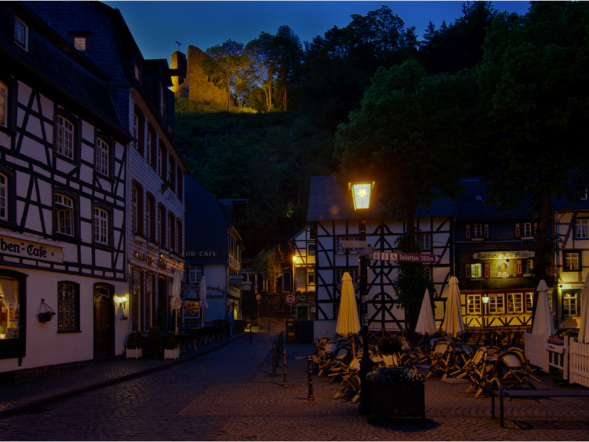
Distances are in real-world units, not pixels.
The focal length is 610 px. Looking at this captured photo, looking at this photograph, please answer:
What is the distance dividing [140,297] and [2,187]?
33.7ft

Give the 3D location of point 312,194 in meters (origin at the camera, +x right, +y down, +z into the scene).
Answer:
(1.09, -1.62, 37.63)

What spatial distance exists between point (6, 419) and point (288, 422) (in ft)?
14.7

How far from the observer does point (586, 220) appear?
3585 centimetres

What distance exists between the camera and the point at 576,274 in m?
35.6

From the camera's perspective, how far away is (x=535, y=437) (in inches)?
320

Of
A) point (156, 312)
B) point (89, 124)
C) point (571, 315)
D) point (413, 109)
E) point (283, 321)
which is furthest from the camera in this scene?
point (283, 321)

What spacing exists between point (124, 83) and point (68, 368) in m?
10.4

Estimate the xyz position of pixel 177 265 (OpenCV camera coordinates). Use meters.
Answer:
(-6.12, 2.32, 32.06)

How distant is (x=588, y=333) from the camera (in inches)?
521

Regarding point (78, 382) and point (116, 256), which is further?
point (116, 256)

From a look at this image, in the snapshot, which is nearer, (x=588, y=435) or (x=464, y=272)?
(x=588, y=435)

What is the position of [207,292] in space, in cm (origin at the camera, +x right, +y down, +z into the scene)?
(-644, 531, 4559)

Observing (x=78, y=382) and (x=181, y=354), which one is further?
(x=181, y=354)

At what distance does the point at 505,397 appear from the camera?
457 inches

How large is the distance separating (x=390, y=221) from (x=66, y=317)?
21.1 m

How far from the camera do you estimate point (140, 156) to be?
24.1m

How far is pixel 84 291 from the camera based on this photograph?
18637 millimetres

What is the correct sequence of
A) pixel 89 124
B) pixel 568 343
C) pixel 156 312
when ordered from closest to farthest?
pixel 568 343, pixel 89 124, pixel 156 312

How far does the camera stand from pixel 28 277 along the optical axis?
50.8 ft

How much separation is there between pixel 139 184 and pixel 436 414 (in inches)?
672

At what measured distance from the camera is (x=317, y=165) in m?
61.5

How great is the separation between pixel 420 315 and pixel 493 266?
17896 mm
